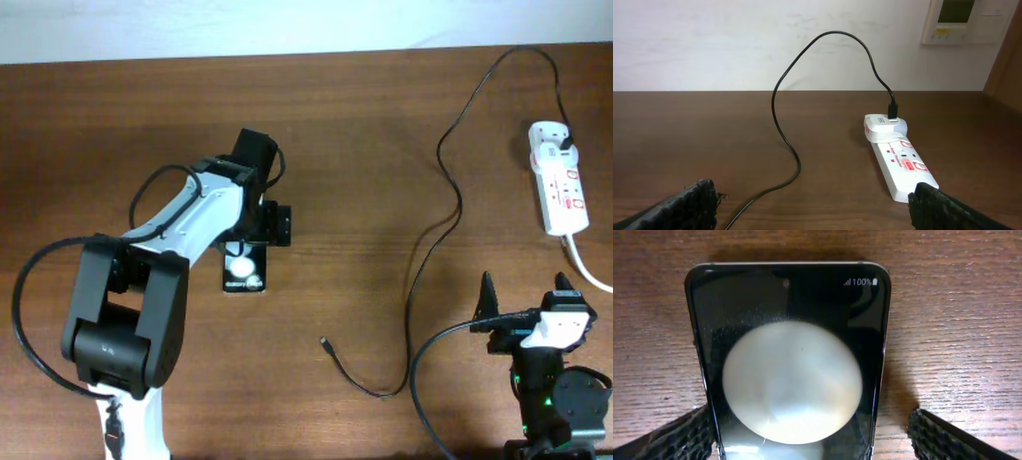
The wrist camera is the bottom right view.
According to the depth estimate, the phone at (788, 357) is 7.6 centimetres from the camera.
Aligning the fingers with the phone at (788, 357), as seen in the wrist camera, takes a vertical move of 3.4 centimetres up.
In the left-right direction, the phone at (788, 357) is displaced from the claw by 1.0 centimetres to the left.
